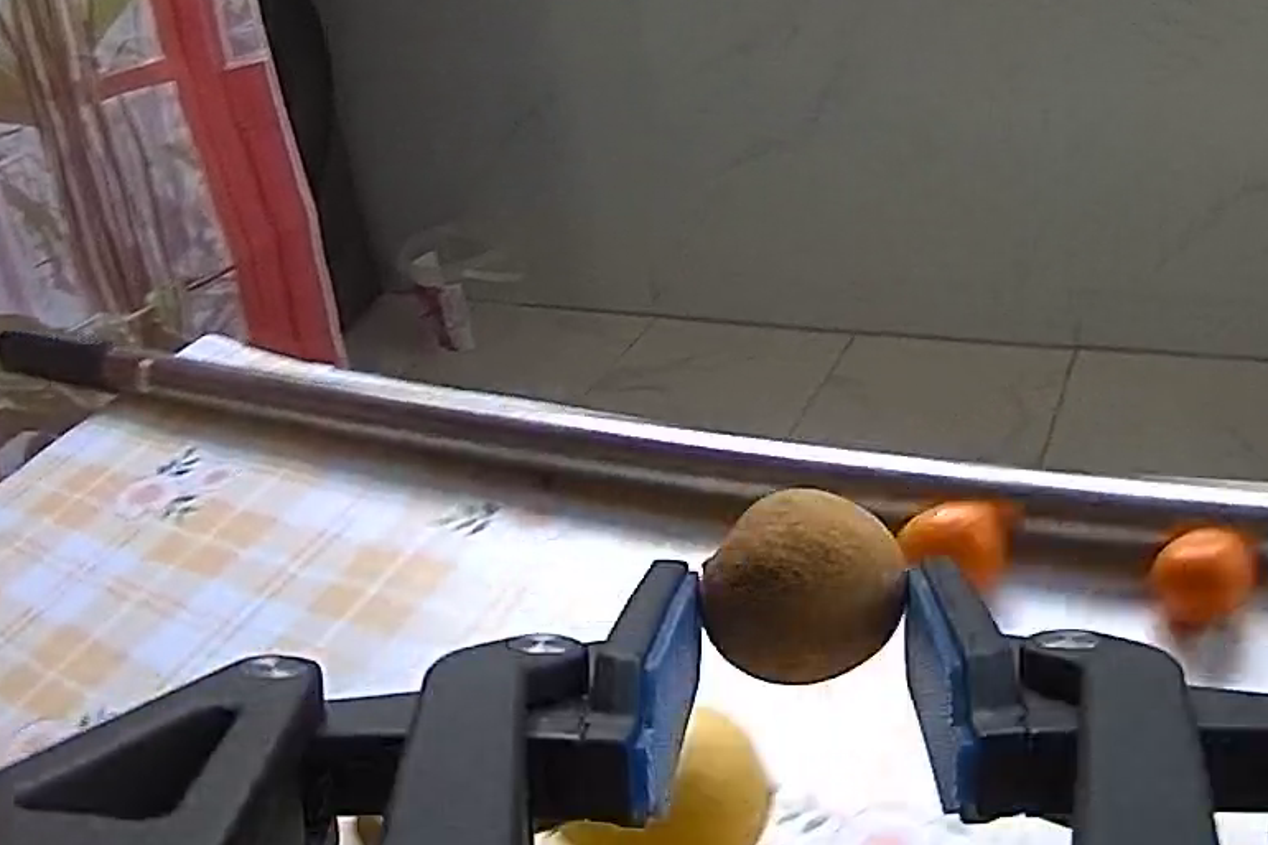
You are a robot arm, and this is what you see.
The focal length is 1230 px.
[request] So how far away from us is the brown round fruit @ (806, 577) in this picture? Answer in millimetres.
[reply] 129 mm
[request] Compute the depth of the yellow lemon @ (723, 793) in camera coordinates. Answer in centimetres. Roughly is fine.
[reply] 30 cm
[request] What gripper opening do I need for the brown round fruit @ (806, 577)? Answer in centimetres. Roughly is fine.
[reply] 2 cm
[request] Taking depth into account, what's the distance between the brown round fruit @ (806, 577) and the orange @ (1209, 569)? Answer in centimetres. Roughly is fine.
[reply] 29 cm
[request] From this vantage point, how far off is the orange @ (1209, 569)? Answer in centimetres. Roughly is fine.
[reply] 38 cm
